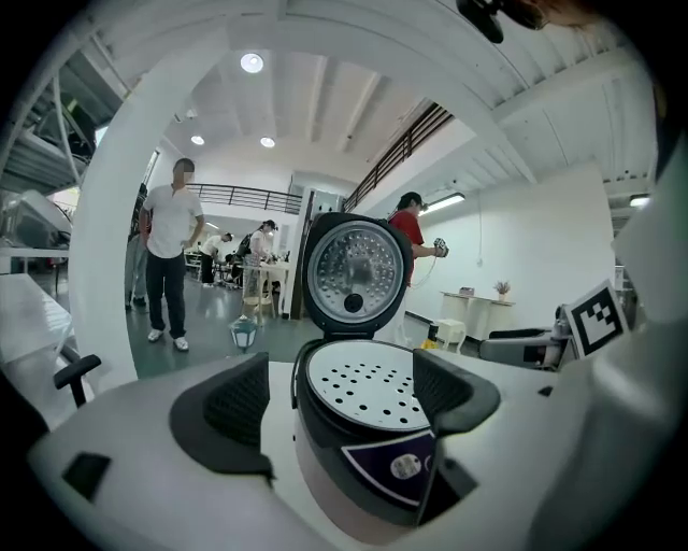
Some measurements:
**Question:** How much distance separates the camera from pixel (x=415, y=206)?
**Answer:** 1.38 meters

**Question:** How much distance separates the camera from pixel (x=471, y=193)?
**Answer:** 2.31 meters

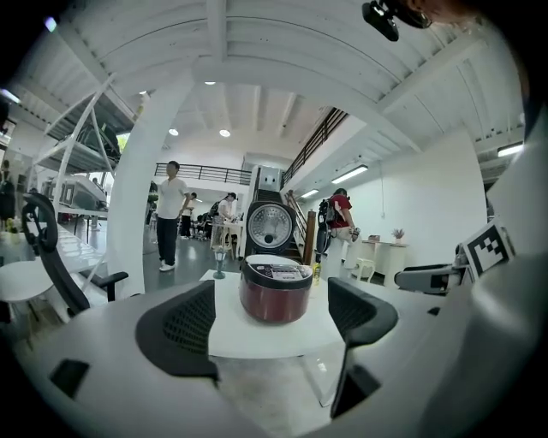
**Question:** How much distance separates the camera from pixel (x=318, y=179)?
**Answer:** 3.87 meters

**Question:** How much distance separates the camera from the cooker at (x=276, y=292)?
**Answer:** 0.32 meters

